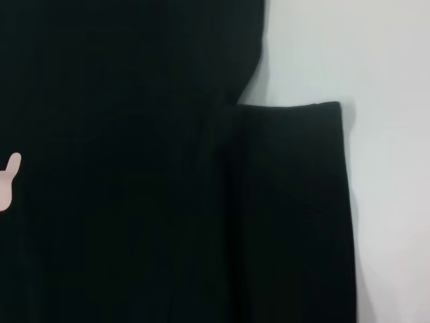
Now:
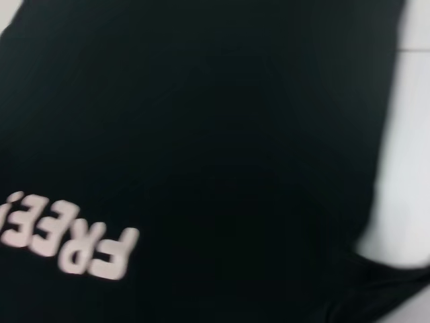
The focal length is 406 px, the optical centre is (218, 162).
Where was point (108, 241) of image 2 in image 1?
out of view
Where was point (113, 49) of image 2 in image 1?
out of view
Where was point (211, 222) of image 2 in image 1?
[95, 127]
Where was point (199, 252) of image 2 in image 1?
[88, 161]
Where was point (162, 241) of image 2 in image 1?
[48, 160]
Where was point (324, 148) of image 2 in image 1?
[200, 19]
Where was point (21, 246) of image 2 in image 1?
out of view
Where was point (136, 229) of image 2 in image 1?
[18, 153]
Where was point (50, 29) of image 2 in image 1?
out of view
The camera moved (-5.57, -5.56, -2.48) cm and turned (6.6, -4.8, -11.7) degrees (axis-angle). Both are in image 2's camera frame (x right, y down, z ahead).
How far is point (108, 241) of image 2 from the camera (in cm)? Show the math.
In image 1: out of view, so can't triangulate
Depth ≈ 36.1 cm
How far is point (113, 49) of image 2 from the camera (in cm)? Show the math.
In image 1: out of view, so can't triangulate
Depth ≈ 48.5 cm
